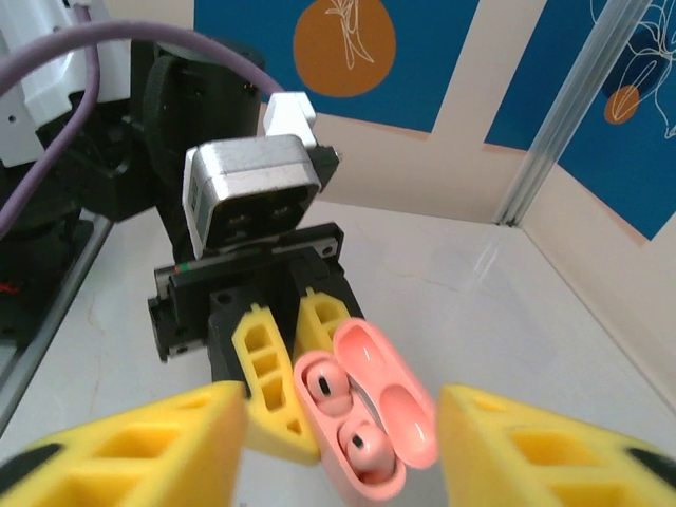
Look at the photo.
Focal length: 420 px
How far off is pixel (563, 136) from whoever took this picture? The depth of pixel (563, 136) is 75.3 cm.
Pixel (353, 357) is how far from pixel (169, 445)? distance from pixel (169, 445) to pixel (353, 357) is roughly 10.5 cm
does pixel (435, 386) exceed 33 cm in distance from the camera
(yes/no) yes
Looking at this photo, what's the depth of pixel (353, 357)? Measured from the camera, pixel (353, 357) is 16.4 cm away.
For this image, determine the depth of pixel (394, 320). The distance between the lens and pixel (394, 320) is 52.5 cm.
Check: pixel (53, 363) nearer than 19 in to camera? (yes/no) yes
